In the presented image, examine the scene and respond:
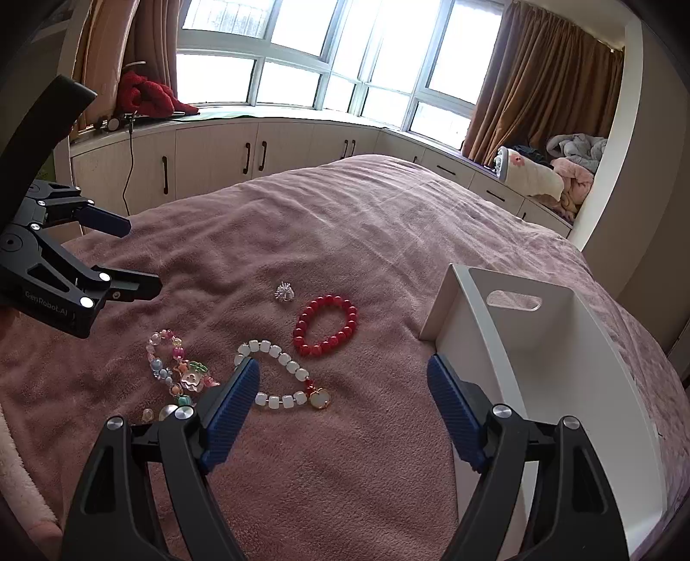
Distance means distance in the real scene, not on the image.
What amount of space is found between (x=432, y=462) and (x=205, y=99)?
1.765m

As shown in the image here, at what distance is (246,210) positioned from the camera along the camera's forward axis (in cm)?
35.5

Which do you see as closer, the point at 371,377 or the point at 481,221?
the point at 371,377

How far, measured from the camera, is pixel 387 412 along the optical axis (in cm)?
19.5

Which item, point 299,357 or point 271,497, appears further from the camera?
point 299,357

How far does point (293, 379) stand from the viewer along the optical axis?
0.202 metres

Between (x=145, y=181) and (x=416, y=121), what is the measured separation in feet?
7.160

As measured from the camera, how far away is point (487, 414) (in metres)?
0.072

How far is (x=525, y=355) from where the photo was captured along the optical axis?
271mm

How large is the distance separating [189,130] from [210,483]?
2.972ft

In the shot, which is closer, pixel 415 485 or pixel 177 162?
pixel 415 485

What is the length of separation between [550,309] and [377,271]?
0.729ft

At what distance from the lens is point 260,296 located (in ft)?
0.838

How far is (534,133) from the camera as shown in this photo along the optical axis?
4.345 feet

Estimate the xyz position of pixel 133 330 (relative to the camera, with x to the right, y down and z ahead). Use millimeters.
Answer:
(-195, 40, 186)

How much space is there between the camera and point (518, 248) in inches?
19.95

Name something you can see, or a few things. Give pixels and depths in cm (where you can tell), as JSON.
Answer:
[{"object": "white box", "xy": [487, 328], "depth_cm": 16.0}, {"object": "red bead bracelet", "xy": [302, 322]}, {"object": "small silver spiky ornament", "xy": [285, 294], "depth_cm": 26.2}, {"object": "multicoloured bead bracelet", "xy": [158, 365]}, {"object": "white bead bracelet", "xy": [276, 350]}]

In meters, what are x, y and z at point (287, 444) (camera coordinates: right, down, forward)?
(-0.040, 0.110, 0.159)
